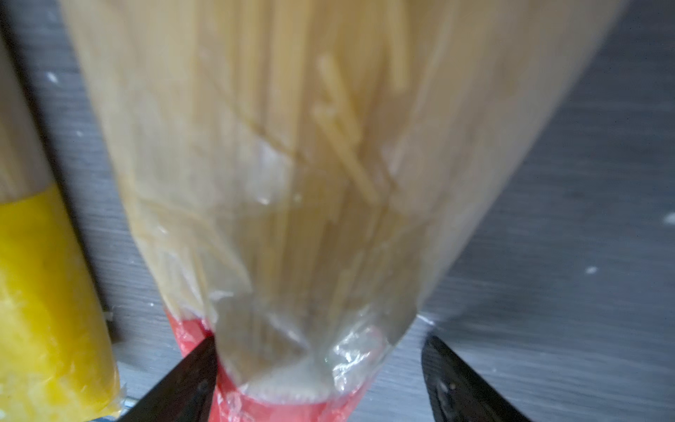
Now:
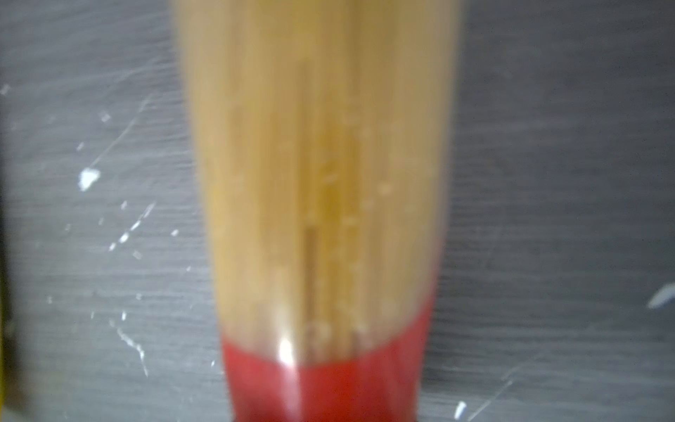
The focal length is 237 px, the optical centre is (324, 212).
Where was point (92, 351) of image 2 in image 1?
hidden
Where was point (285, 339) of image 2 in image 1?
moved
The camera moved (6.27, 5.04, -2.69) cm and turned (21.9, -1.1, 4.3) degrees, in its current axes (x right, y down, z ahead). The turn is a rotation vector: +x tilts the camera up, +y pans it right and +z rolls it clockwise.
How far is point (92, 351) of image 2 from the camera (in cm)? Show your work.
Same point in image 1: hidden, so can't triangulate
Depth ≈ 12.3 cm
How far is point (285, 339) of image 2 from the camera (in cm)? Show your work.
Same point in image 1: it moved, so can't triangulate
Depth ≈ 8.8 cm
